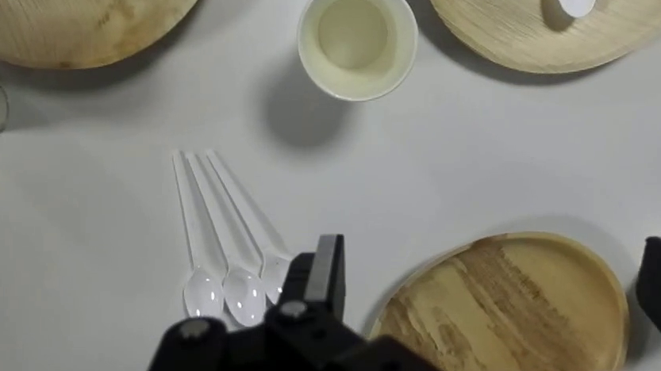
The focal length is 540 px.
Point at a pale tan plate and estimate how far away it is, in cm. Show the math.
Location: (512, 308)
Edges: (382, 311), (626, 303)
Apparent span = √((626 − 382)² + (311 − 303)²) = 244 px
Physical span ≈ 23.4 cm
Depth = focal length × physical span / apparent span = 540 × 23.4 / 244 = 51.8 cm
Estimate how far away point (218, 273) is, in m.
0.489
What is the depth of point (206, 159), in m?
0.456
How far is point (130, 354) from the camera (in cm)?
50.9
